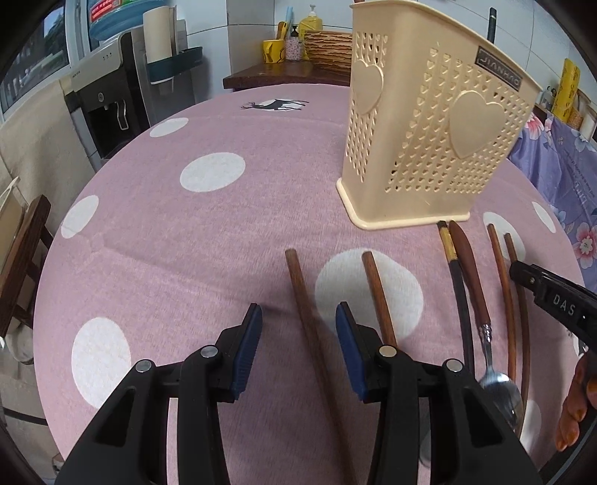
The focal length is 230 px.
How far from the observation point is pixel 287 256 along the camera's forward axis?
0.152 m

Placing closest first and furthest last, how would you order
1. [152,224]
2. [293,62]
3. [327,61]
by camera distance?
[152,224] < [327,61] < [293,62]

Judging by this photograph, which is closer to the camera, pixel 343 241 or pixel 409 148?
pixel 409 148

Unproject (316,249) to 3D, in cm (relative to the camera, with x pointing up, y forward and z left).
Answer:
(0.0, 15.6, -1.2)

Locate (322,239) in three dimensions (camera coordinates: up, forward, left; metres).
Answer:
(0.007, 0.161, -0.017)

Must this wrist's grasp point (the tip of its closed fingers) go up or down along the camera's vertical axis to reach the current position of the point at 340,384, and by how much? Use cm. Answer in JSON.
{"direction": "down", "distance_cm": 3.6}

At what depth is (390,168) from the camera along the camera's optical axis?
124mm

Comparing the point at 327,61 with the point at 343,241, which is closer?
the point at 343,241

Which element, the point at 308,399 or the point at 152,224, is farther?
the point at 152,224

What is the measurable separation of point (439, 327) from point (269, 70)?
774 mm

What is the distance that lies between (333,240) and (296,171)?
8.5cm

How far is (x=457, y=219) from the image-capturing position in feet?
0.573

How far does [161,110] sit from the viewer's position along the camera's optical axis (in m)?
0.510

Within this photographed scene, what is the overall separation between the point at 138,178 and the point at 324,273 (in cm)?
23.5

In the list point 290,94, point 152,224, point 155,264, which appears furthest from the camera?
point 290,94

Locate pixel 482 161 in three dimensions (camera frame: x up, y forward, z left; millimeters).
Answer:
(67, 121, -138)

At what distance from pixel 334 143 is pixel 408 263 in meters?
0.167

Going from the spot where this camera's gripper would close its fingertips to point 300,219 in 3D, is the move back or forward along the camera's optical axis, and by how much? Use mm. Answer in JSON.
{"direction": "forward", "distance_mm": 41}

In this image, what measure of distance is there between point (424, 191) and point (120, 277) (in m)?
0.238

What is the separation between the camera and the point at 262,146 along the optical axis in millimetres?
236

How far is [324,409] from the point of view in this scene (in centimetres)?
9.7

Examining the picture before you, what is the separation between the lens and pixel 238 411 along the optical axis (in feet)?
0.312

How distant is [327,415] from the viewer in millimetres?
95

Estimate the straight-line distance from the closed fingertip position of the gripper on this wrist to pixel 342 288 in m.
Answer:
0.031

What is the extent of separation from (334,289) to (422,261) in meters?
0.071

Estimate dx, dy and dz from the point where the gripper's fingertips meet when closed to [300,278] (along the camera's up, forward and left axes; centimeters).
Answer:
(1.7, 1.2, -0.1)

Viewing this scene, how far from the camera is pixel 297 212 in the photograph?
6.93 inches
